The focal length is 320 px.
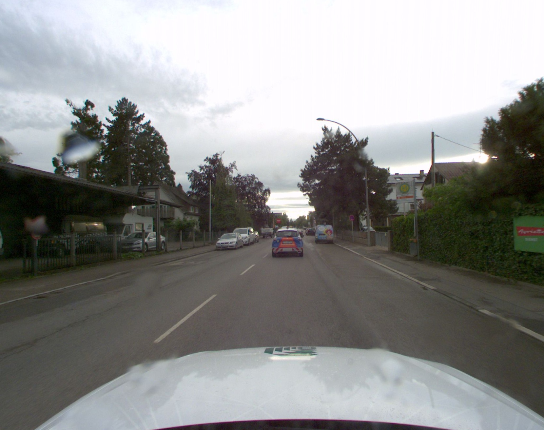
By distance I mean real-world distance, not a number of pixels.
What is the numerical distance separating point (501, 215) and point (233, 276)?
7.81 meters

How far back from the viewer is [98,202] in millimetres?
25867

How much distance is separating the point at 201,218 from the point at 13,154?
86.3ft

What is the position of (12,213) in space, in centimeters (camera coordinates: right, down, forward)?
(-1451, -2, 1853)

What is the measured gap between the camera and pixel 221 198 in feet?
143

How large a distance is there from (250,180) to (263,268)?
55.9 meters

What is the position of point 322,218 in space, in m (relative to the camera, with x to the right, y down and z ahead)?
(10.97, 0.81, 68.50)

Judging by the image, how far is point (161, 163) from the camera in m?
62.8

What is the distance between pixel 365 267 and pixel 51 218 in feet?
57.8

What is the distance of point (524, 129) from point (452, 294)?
4.03 metres

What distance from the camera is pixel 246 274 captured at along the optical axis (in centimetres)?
1058

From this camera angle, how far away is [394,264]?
12286mm

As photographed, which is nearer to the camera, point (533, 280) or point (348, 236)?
point (533, 280)

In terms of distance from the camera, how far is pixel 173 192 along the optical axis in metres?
55.1

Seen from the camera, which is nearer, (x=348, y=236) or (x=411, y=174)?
(x=348, y=236)

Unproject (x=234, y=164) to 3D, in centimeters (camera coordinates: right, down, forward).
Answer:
(-733, -975, 6325)

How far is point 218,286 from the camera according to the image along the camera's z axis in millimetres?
8530

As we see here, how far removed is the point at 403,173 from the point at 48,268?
67170 millimetres

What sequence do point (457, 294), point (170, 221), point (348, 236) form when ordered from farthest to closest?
point (170, 221)
point (348, 236)
point (457, 294)

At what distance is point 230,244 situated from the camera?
2653 cm

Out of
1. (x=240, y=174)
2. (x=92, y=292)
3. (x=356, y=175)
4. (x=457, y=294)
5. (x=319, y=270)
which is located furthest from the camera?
(x=240, y=174)

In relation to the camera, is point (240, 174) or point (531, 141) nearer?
point (531, 141)

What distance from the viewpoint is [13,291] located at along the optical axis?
929 cm
